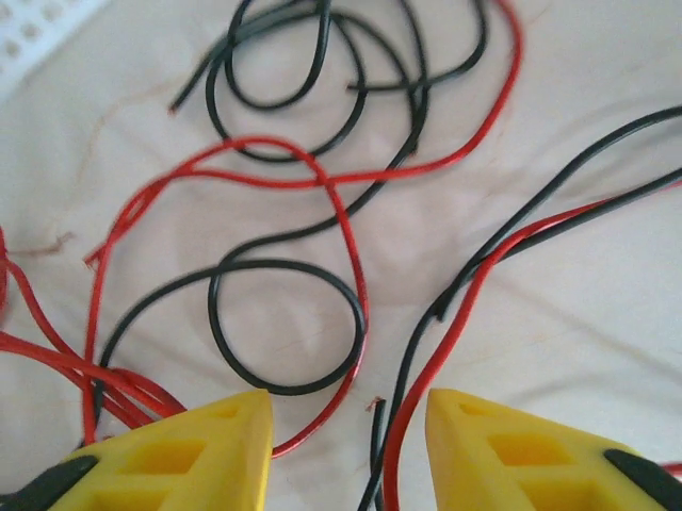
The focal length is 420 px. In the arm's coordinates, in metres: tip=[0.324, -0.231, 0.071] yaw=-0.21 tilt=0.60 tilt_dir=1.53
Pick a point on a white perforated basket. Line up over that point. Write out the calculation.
White perforated basket: pixel (34, 26)
Spot straight below the gripper: (365, 376)
Offset right in the image ≈ -0.116 m
Offset up in the image ≈ 0.128 m
Image right, in the arm's axes = (cos(yaw), sin(yaw)) = (cos(-0.21), sin(-0.21)) = (0.978, -0.208)
Image up, in the arm's axes = (-sin(yaw), cos(yaw)) = (0.208, 0.978)
Move = offset right · image right + offset up · image up = -0.116 · (0.978, -0.208) + 0.128 · (0.208, 0.978) = (-0.087, 0.149) m
New position = tip + move = (0.324, -0.231) + (-0.087, 0.149) = (0.237, -0.082) m
Distance to move = √((-0.087)² + 0.149²) = 0.173 m
Lined up to begin with (within 0.02 m)? 0.173 ≥ 0.02, so no
